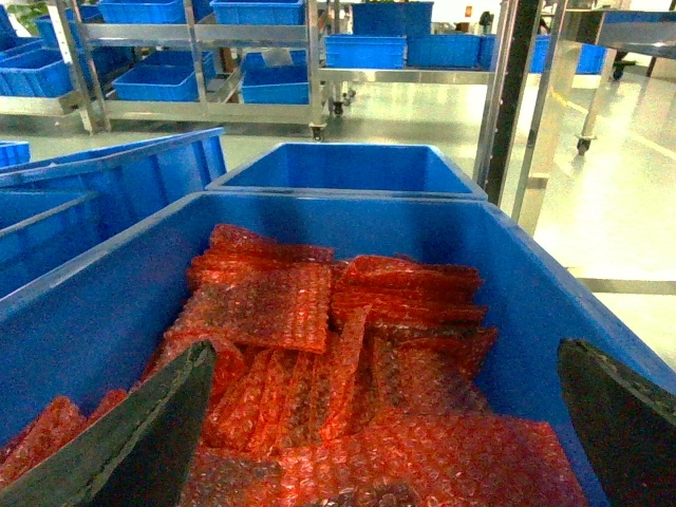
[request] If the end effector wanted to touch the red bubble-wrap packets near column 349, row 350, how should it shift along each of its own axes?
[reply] left by 0.3 in, down by 6.1 in and forward by 6.9 in
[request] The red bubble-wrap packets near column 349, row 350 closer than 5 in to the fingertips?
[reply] no
